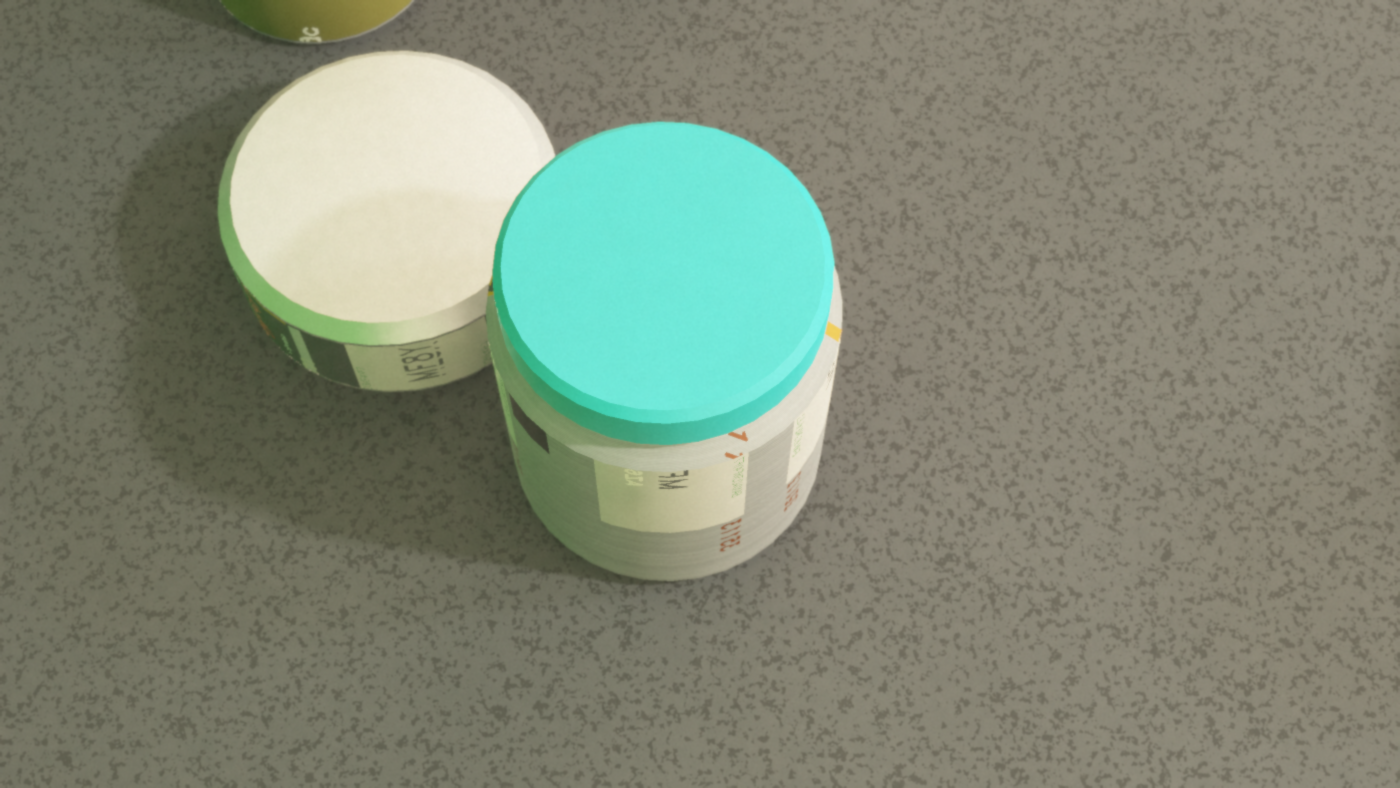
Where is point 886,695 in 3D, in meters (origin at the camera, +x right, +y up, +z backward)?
(0.044, -0.072, -0.442)

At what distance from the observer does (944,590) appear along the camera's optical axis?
0.453 m

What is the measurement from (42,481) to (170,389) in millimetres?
39

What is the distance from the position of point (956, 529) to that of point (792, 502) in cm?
4.7

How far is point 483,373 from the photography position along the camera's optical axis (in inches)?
18.76

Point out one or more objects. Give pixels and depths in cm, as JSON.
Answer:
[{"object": "can", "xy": [378, 215], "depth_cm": 45.5}]

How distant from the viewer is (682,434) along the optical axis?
1.229 feet

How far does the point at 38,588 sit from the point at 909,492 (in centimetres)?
21.5

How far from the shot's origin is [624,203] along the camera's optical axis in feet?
1.271

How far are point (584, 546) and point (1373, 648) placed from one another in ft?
0.629

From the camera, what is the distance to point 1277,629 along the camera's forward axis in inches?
17.68

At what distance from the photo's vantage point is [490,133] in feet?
1.527

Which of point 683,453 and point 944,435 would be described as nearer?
point 683,453

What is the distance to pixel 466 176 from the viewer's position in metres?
0.460

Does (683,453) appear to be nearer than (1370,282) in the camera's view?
Yes

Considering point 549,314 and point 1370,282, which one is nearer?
point 549,314

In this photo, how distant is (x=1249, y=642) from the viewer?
0.448 meters

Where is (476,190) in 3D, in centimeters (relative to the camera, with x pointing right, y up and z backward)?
(-5.5, 5.0, -45.8)
